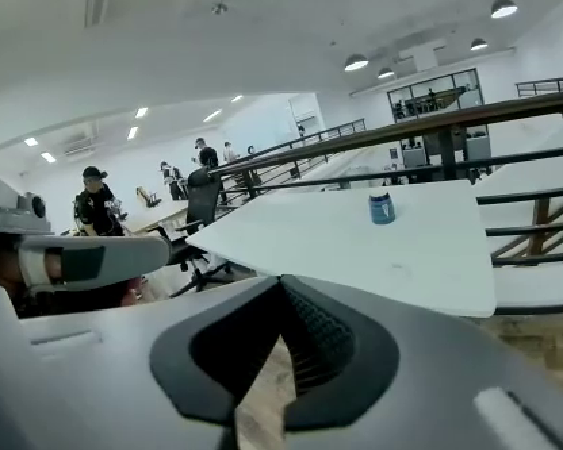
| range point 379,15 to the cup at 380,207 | 16.5 feet |
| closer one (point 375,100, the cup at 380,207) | The cup at 380,207 |
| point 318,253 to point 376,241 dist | 0.6 feet |
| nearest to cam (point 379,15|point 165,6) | Point 165,6 |
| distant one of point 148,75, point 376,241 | Point 148,75 |
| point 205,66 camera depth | 7.8 feet |
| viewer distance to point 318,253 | 2.0 feet |
